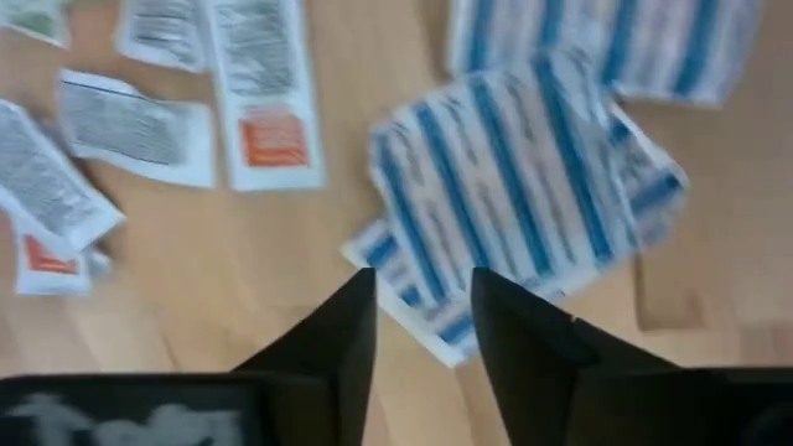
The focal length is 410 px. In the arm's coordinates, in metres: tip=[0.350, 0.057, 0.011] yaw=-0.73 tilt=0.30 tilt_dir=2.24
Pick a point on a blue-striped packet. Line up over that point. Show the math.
Blue-striped packet: at (667, 47)
Where the gripper would land: (444, 266)
Gap right in the picture ≈ 0.049 m
Gap up in the picture ≈ 0.062 m
Picture right, in the arm's axes = (cos(yaw), sin(yaw)) = (cos(-0.73), sin(-0.73)) = (0.745, -0.667)
Picture up, in the arm's axes = (-sin(yaw), cos(yaw)) = (0.667, 0.745)
Move = gap right * picture right + gap up * picture up = 0.049 * (0.745, -0.667) + 0.062 * (0.667, 0.745) = (0.078, 0.014) m
New position = tip + move = (0.350, 0.057) + (0.078, 0.014) = (0.428, 0.071) m
Length of the move = sqrt(0.078^2 + 0.014^2) = 0.079 m
Lined up before the move (within 0.02 m)? 0.079 >= 0.02, so no
